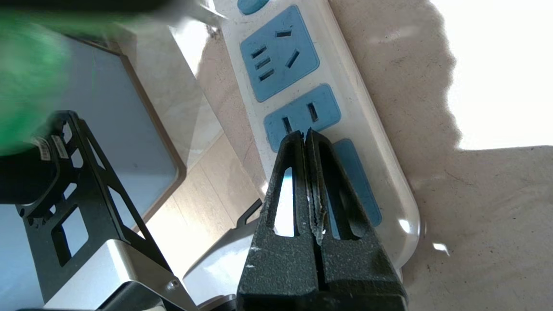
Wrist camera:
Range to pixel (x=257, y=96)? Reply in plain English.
Pixel (x=257, y=96) has a depth from the camera of 143 millimeters.

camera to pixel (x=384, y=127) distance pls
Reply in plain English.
Relative to the camera, pixel (x=384, y=127) sits at a depth of 128 millimeters.

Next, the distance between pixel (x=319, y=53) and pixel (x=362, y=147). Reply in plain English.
Pixel (x=319, y=53) and pixel (x=362, y=147) are 42 millimeters apart.

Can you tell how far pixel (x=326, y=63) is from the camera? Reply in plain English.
The scene depth at pixel (x=326, y=63) is 123 millimeters.

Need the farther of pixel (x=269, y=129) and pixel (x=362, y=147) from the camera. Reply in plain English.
Of pixel (x=269, y=129) and pixel (x=362, y=147), the more distant from the viewpoint is pixel (x=269, y=129).

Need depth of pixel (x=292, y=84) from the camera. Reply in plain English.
The z-distance from the camera to pixel (x=292, y=84) is 132 millimeters.

